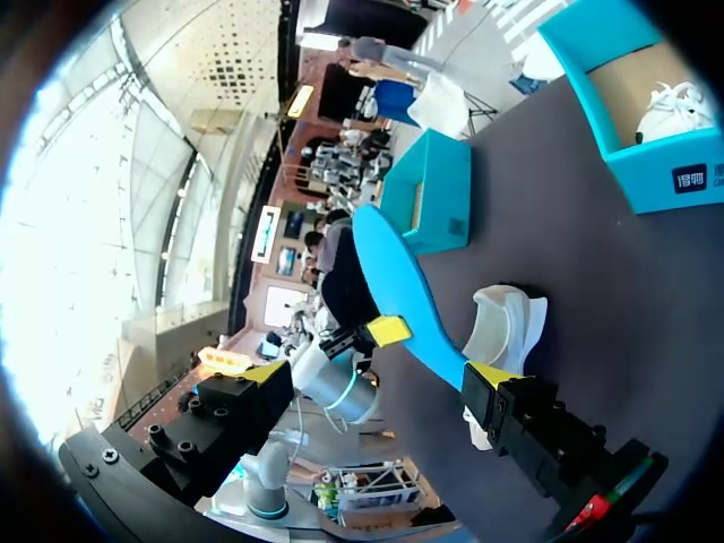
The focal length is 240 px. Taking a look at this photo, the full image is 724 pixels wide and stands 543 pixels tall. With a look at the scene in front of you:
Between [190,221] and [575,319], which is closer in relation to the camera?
[575,319]

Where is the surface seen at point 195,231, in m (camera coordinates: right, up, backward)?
(-4.927, 1.272, -4.958)

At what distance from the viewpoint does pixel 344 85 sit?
4.712 metres

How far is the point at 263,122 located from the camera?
18.199 ft

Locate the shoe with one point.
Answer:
[503, 327]

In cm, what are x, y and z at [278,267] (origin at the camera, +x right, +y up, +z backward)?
(-298.4, 33.0, -676.4)

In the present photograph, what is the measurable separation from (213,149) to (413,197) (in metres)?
6.611

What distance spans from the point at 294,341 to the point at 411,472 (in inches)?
86.25

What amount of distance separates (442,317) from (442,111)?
1590 millimetres

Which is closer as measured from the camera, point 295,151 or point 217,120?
point 217,120

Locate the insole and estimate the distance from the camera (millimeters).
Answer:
[395,282], 192 millimeters

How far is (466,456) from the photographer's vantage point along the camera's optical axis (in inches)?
15.10

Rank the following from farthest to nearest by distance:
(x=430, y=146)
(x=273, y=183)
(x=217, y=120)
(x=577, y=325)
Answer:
(x=273, y=183), (x=217, y=120), (x=430, y=146), (x=577, y=325)

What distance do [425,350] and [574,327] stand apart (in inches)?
9.89

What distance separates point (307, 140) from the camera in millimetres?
6059

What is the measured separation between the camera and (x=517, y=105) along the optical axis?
382 millimetres

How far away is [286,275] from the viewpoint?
6.803m

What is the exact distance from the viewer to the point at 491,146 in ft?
1.590

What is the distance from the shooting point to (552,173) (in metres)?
0.312
